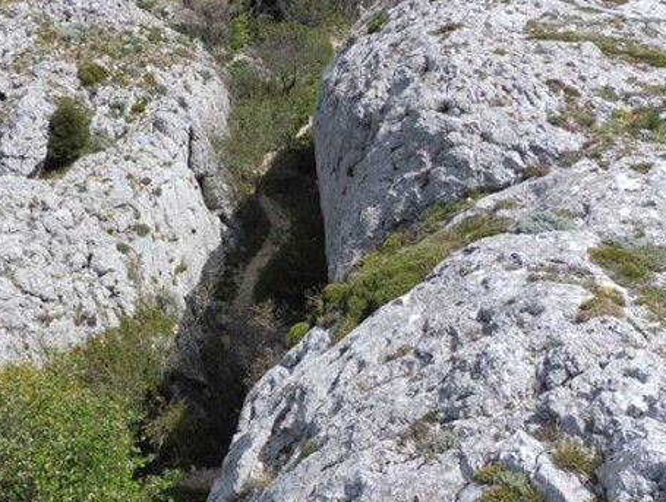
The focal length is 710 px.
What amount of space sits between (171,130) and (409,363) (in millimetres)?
23256

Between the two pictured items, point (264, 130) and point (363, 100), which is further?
point (264, 130)

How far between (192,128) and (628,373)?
1071 inches

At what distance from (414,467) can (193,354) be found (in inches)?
632

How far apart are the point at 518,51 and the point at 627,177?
8902mm

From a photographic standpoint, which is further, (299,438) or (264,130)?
(264,130)

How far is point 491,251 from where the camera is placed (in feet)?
56.6

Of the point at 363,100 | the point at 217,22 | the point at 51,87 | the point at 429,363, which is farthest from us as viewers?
the point at 217,22

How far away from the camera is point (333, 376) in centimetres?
1499

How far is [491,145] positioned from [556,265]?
769 cm

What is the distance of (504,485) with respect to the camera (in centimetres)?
1067

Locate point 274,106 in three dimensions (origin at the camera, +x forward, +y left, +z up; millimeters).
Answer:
(43380, 3614, 8914)

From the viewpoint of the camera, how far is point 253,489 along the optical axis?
45.0ft

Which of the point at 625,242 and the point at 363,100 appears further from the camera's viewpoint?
the point at 363,100

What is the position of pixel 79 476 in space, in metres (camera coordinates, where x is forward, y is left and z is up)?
(14.56, 5.25, -4.68)

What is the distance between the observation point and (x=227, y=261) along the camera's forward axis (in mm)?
33403

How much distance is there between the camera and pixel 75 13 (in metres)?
40.3

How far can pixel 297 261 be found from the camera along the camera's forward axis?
33663 mm

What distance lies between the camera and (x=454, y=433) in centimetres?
1197

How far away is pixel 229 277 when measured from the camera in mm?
32488

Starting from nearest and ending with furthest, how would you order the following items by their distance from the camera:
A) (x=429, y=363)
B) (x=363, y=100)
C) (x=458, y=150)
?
(x=429, y=363), (x=458, y=150), (x=363, y=100)

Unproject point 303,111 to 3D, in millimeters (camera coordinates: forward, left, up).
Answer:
(43484, 1821, 8536)

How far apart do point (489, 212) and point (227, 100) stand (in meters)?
24.7
